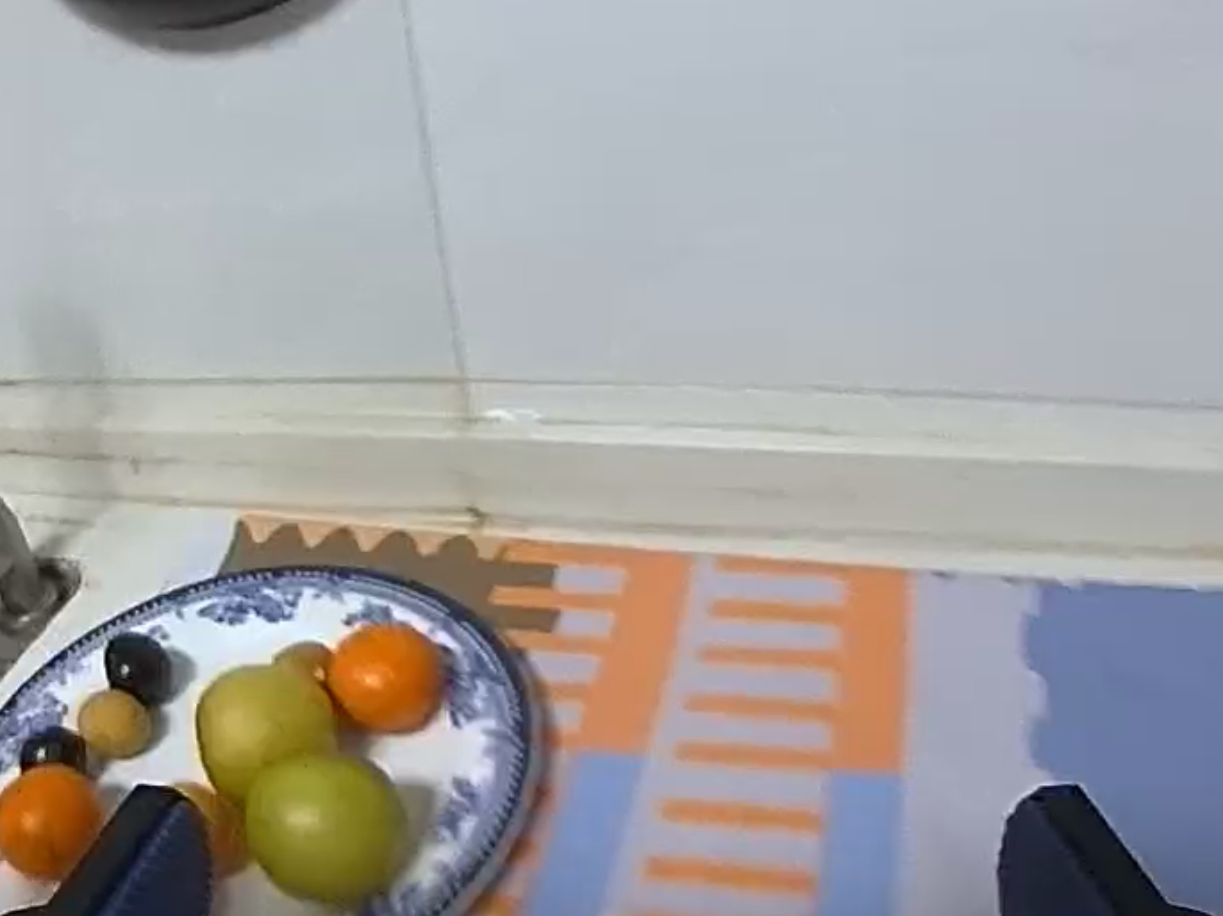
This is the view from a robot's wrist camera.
### Working left-to-right across the frame, which of the orange seen at (386, 675) and the curved faucet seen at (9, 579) gets handled last, the curved faucet or the orange seen at (386, 675)?
the orange

### If the picture were rotated 90 degrees to the left, would the curved faucet sit below or above the orange seen at (386, 675)?
below

